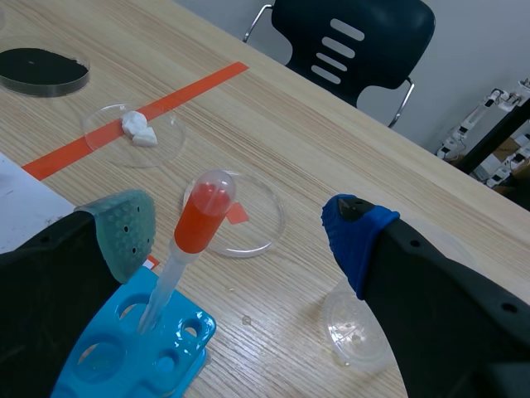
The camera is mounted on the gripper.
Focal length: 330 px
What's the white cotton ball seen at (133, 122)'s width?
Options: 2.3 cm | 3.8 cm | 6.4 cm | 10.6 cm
2.3 cm
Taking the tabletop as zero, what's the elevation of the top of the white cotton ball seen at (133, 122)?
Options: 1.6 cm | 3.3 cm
1.6 cm
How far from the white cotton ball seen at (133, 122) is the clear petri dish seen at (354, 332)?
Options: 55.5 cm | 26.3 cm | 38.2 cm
26.3 cm
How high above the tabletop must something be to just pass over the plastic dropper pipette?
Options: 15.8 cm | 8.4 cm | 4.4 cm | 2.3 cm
15.8 cm
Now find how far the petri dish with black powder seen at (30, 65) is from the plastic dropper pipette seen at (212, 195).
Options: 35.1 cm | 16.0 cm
35.1 cm
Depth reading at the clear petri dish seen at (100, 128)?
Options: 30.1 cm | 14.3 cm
30.1 cm
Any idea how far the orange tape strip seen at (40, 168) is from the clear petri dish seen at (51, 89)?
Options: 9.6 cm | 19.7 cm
9.6 cm
